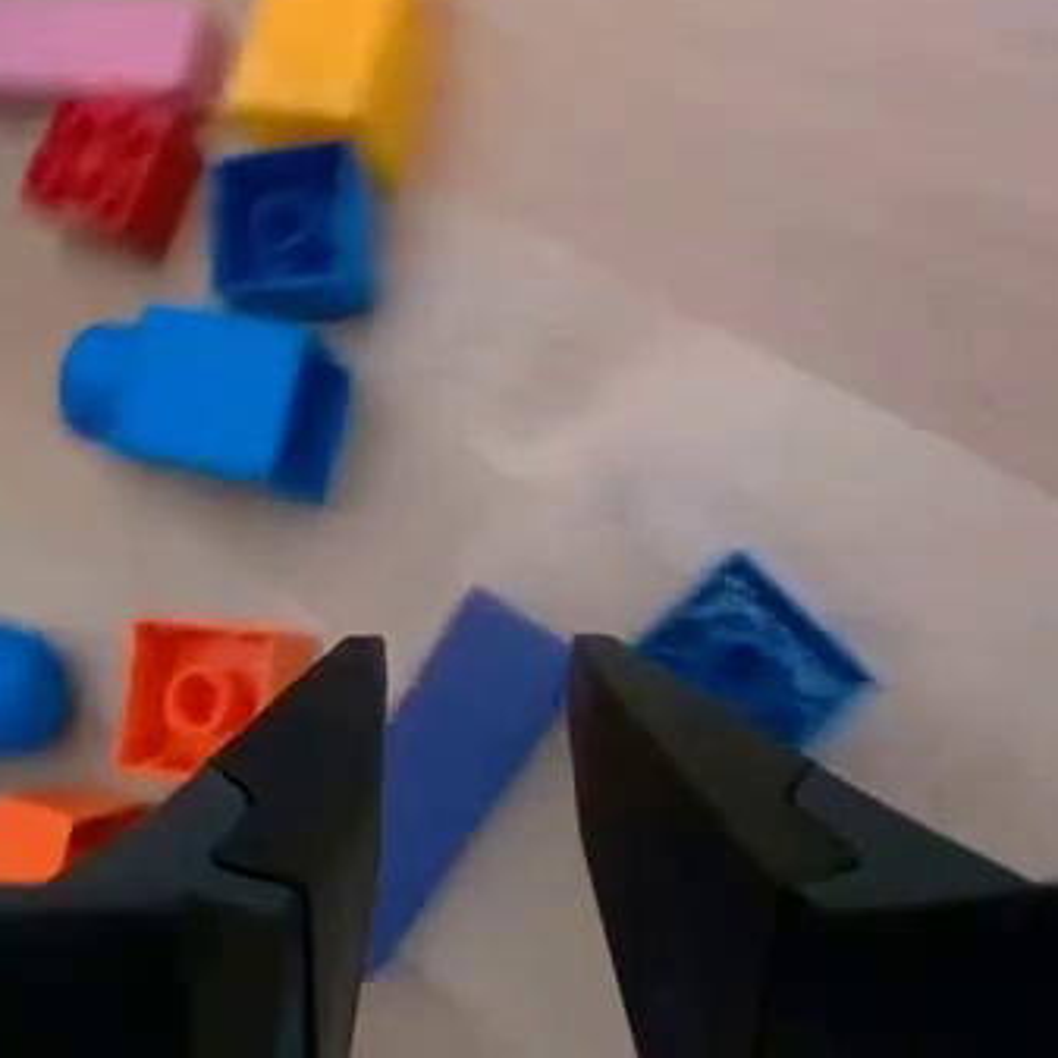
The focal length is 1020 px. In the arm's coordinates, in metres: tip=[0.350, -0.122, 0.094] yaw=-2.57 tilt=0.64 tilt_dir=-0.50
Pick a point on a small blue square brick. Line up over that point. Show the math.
Small blue square brick: at (755, 635)
Where the gripper would land: (603, 684)
Error right in the image ≈ 0.029 m
Error up in the image ≈ 0.008 m
Image right, in the arm's axes = (cos(yaw), sin(yaw)) = (cos(-2.57), sin(-2.57)) = (-0.841, -0.541)
Image up, in the arm's axes = (-sin(yaw), cos(yaw)) = (0.541, -0.841)
Move = error right * image right + error up * image up = 0.029 * (-0.841, -0.541) + 0.008 * (0.541, -0.841) = (-0.020, -0.022) m
Target = tip + move = (0.350, -0.122) + (-0.020, -0.022) = (0.330, -0.144) m
Distance to move = sqrt((-0.020)^2 + (-0.022)^2) = 0.030 m
Lined up before moving (within 0.02 m)? 0.030 >= 0.02, so no
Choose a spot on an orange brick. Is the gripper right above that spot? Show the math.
Orange brick: at (199, 692)
Where the gripper would land: (603, 684)
Error right in the image ≈ -0.077 m
Error up in the image ≈ -0.002 m
Image right, in the arm's axes = (cos(yaw), sin(yaw)) = (cos(-2.57), sin(-2.57)) = (-0.841, -0.541)
Image up, in the arm's axes = (-sin(yaw), cos(yaw)) = (0.541, -0.841)
Move = error right * image right + error up * image up = -0.077 * (-0.841, -0.541) + (-0.002) * (0.541, -0.841) = (0.064, 0.043) m
Target = tip + move = (0.350, -0.122) + (0.064, 0.043) = (0.414, -0.079) m
Distance to move = sqrt(0.064^2 + 0.043^2) = 0.077 m
Lined up (within 0.02 m)? 0.077 >= 0.02, so no
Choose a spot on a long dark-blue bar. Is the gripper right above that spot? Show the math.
Long dark-blue bar: at (450, 751)
Where the gripper would land: (603, 684)
Error right in the image ≈ -0.026 m
Error up in the image ≈ -0.013 m
Image right, in the arm's axes = (cos(yaw), sin(yaw)) = (cos(-2.57), sin(-2.57)) = (-0.841, -0.541)
Image up, in the arm's axes = (-sin(yaw), cos(yaw)) = (0.541, -0.841)
Move = error right * image right + error up * image up = -0.026 * (-0.841, -0.541) + (-0.013) * (0.541, -0.841) = (0.015, 0.025) m
Target = tip + move = (0.350, -0.122) + (0.015, 0.025) = (0.365, -0.097) m
Distance to move = sqrt(0.015^2 + 0.025^2) = 0.029 m
Lined up (within 0.02 m)? 0.029 >= 0.02, so no
